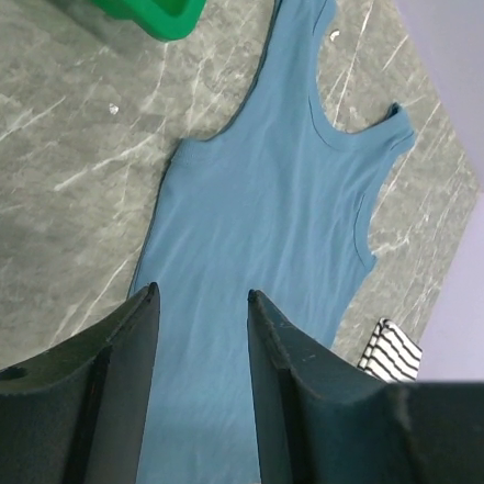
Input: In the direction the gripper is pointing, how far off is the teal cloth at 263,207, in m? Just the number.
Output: 0.214
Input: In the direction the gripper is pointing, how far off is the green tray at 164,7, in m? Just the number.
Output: 0.180
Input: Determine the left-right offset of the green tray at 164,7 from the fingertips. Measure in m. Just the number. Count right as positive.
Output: -0.029
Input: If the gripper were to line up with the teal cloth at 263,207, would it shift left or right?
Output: right
